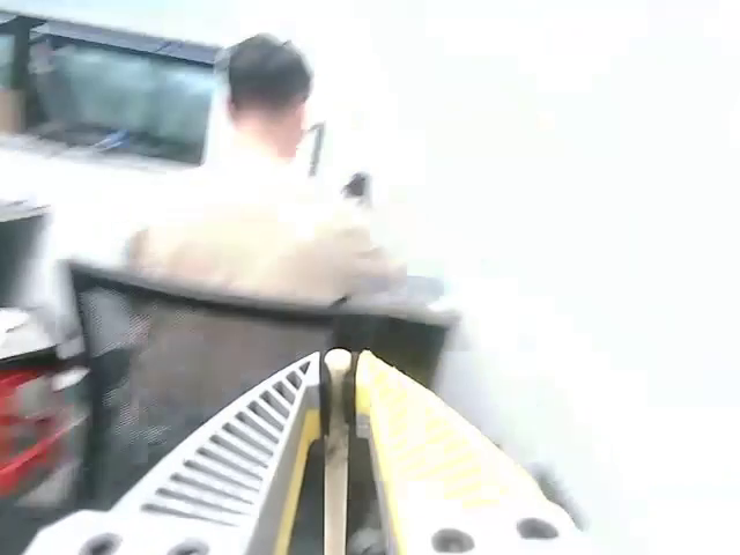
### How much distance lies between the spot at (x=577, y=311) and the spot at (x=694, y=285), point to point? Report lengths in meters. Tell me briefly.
roughly 0.37m

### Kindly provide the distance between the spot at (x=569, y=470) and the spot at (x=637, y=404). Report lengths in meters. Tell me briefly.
approx 0.33m

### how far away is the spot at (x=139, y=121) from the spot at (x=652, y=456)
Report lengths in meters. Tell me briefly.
Straight line: 3.15m.

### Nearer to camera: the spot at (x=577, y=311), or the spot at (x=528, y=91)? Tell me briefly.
The closer one is the spot at (x=577, y=311).

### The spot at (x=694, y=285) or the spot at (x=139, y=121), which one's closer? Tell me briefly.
It's the spot at (x=694, y=285).

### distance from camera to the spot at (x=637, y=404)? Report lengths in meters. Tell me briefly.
The depth is 1.13m.

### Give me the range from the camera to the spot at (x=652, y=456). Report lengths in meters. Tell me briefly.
That's 1.07m.

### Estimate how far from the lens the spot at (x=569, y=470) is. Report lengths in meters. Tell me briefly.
The depth is 1.36m.

